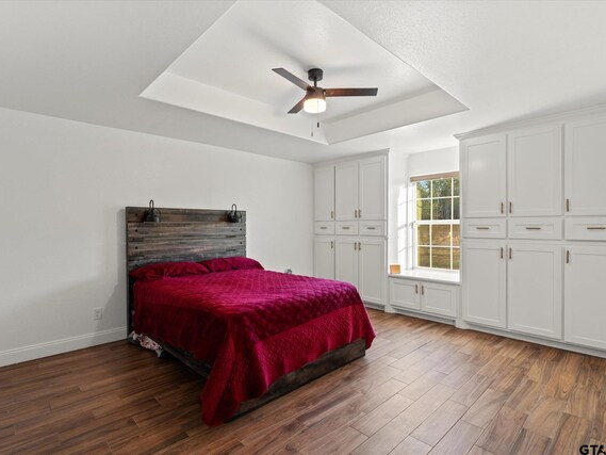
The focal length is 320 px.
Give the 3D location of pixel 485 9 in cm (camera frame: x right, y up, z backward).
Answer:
(94, 113, -170)

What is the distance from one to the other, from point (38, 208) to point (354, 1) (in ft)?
10.7

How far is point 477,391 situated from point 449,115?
2.46 meters

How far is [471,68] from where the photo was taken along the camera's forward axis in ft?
7.65

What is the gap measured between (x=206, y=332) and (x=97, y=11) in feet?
6.64

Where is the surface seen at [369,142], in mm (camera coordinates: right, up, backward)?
(853, 1110, -4236)

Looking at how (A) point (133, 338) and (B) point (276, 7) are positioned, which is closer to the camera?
(B) point (276, 7)

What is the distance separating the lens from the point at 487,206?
12.3 feet

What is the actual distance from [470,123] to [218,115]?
8.65 ft

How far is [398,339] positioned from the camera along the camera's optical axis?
3601mm

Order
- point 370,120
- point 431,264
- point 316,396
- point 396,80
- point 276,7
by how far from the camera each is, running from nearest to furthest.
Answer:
point 276,7 < point 316,396 < point 396,80 < point 370,120 < point 431,264

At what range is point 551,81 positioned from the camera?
256 cm

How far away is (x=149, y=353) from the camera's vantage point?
316 centimetres

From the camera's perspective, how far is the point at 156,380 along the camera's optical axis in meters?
2.59

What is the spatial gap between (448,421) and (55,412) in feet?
8.59

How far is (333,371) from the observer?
2811 mm

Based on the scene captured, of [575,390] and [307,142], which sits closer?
[575,390]

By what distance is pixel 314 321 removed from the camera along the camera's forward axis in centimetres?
264

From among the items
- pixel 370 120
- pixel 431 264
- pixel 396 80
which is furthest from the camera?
pixel 431 264

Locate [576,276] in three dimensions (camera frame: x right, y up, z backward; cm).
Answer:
(263, -47, -320)

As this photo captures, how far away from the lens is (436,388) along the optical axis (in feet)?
8.30

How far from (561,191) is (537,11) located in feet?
7.12

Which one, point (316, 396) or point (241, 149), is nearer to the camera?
point (316, 396)
